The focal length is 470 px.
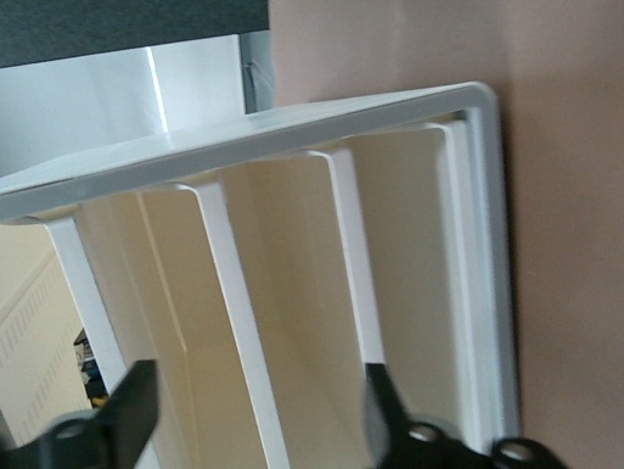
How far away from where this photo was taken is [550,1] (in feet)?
0.689

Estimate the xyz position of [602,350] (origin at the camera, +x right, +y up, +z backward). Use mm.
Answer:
(138, -55, -232)

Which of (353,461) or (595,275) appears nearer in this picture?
(595,275)

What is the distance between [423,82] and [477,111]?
80mm

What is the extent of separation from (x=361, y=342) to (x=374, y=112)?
129 mm

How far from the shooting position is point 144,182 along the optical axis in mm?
204

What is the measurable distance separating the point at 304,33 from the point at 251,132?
34.7 centimetres

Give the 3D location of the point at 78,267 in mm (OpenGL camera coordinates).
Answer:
(-106, -15, -208)

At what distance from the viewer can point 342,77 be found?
44.4cm

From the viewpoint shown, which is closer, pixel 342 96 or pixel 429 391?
pixel 429 391

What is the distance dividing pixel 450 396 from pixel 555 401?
0.074 meters

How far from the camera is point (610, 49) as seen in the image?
0.191m

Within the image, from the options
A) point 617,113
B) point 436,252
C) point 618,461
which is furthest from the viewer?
point 436,252

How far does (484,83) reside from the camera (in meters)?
0.263

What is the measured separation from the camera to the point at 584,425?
25.5 centimetres

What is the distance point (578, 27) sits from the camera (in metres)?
0.201

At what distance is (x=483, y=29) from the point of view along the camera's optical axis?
0.254m
